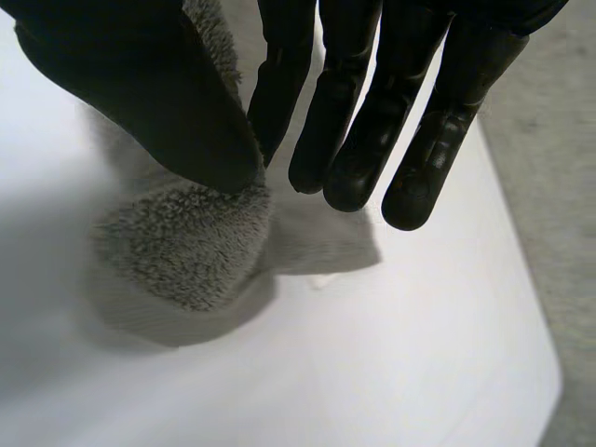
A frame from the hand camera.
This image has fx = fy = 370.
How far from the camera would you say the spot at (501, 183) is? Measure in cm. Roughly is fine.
roughly 65 centimetres
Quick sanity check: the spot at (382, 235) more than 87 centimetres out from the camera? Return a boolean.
false
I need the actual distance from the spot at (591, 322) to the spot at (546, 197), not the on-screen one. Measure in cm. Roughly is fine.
roughly 22 centimetres
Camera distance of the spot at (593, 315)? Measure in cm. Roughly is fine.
roughly 59 centimetres
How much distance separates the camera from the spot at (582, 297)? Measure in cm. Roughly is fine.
roughly 60 centimetres
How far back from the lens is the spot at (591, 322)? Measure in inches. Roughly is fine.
roughly 23 inches
